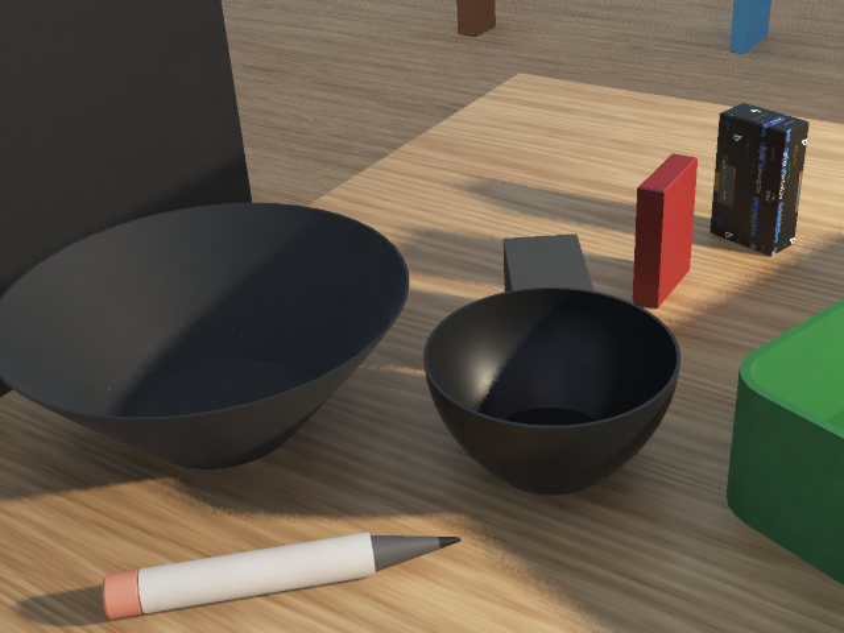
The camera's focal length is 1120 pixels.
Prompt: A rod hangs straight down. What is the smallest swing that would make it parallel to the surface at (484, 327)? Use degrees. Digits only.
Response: 13

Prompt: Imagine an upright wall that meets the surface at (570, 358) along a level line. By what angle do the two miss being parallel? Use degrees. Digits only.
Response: 29

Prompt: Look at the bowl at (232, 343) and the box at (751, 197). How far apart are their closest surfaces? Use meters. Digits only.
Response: 0.185

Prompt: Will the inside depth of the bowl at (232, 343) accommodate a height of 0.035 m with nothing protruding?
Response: yes

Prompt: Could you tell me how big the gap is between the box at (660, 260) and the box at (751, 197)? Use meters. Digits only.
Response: 0.037

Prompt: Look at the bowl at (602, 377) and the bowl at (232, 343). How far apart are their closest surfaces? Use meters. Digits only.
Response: 0.014

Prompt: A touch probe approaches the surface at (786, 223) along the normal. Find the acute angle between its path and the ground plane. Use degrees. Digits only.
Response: 0

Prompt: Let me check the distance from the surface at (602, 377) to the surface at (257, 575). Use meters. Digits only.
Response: 0.154

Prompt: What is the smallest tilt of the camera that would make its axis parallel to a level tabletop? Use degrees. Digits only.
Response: 31

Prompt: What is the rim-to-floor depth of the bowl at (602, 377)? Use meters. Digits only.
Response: 0.043

